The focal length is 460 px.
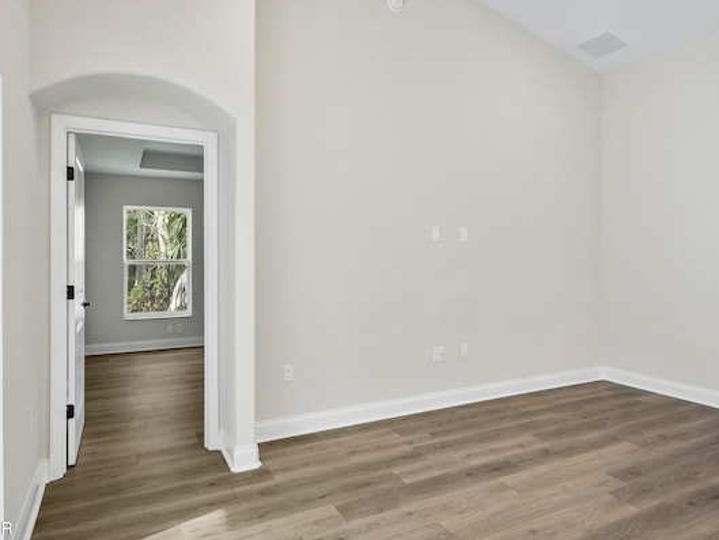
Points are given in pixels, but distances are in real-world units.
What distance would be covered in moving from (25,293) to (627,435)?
396 centimetres

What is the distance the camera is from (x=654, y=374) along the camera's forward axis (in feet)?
15.1

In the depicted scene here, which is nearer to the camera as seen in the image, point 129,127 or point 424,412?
point 129,127

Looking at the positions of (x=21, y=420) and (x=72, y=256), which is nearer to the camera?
(x=21, y=420)

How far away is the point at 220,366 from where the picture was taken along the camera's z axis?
316cm

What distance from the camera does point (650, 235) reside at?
459 centimetres

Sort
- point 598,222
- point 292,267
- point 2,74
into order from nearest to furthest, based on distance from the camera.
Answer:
point 2,74, point 292,267, point 598,222

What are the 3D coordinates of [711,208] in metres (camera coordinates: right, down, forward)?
(3.04, -0.53, 4.16)

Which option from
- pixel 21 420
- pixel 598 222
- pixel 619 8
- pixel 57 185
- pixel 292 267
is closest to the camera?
pixel 21 420

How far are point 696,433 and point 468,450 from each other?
5.90ft

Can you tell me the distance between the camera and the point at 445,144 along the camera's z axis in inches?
158

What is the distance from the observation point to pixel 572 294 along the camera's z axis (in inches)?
189

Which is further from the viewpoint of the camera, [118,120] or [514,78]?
[514,78]

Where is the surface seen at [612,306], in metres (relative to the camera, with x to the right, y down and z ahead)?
(2.61, 0.38, 4.93)

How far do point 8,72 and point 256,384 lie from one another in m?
2.26

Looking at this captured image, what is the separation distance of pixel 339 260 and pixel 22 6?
92.6 inches

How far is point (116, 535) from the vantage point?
212 cm

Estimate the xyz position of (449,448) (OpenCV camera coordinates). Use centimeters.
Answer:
(60, 121, 318)

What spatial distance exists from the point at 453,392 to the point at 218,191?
2.58 m

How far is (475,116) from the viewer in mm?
4163

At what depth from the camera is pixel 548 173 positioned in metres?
4.62

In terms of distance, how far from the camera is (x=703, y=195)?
4207 mm

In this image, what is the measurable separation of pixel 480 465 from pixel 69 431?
2553 millimetres
